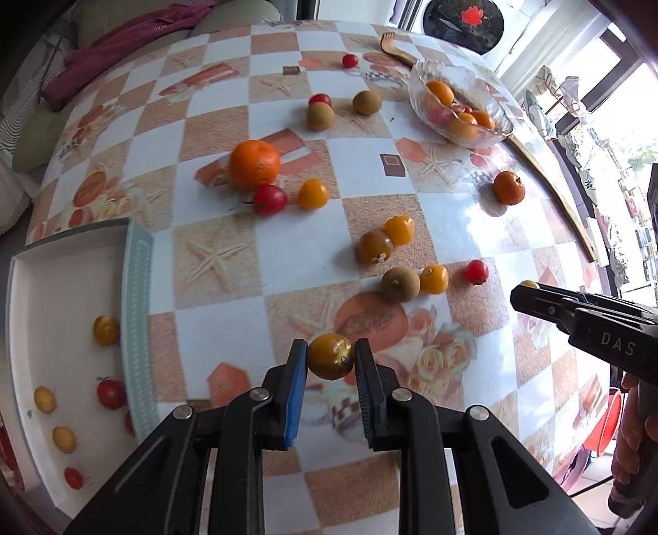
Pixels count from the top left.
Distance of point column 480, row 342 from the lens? 0.177 metres.
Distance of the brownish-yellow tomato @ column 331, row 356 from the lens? 0.109 metres.
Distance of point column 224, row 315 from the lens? 0.156 metres.
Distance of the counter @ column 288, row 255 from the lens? 0.170 metres.
